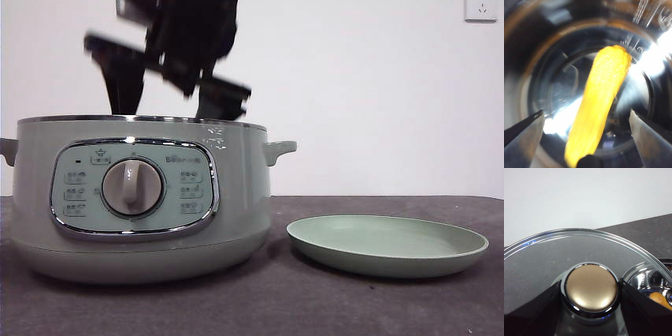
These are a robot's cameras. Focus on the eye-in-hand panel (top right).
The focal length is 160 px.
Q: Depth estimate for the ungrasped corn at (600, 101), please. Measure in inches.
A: Maybe 5.9 inches.
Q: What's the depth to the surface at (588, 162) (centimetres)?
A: That's 15.4 centimetres.
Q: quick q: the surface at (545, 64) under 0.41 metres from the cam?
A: Yes
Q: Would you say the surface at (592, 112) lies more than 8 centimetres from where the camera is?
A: Yes
